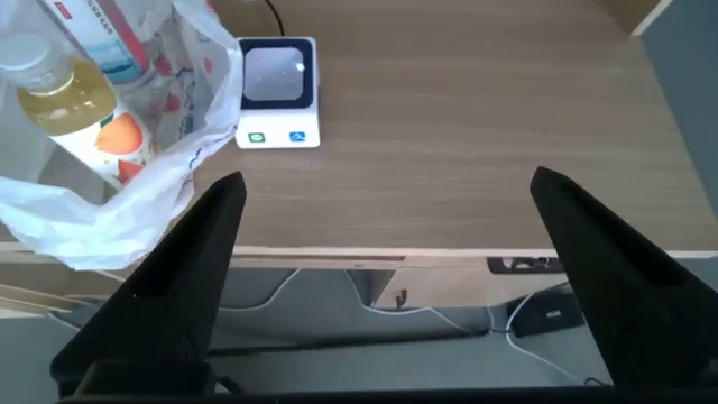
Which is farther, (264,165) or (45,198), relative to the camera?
(264,165)

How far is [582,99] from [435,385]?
33.68 inches

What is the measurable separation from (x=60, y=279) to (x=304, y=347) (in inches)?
24.67

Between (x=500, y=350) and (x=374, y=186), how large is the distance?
2.899 feet

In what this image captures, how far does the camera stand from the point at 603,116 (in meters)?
0.487

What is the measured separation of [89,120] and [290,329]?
2.756 ft

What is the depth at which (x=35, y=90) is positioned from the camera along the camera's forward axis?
0.866 feet

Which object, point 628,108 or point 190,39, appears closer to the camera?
point 190,39

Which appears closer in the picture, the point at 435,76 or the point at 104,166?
the point at 104,166

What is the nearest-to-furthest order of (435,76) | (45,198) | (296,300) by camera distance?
(45,198) < (435,76) < (296,300)

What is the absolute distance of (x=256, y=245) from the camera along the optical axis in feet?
1.245

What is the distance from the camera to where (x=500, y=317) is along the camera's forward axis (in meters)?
1.099

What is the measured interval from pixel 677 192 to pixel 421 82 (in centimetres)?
34.4

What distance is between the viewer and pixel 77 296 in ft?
2.988

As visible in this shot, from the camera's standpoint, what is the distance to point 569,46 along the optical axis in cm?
53.6

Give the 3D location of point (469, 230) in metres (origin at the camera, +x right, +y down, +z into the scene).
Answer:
(0.125, 0.035, 0.406)

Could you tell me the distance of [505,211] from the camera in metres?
0.419

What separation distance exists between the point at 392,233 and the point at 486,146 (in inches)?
6.68

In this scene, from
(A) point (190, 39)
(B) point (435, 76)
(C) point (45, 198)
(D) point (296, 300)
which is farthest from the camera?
(D) point (296, 300)

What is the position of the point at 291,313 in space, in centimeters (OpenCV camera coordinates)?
(-18.7, 32.6, 103.3)

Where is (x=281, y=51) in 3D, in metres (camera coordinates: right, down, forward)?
(-0.083, -0.162, 0.400)

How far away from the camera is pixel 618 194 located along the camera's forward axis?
0.438 meters

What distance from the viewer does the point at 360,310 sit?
1.053 meters
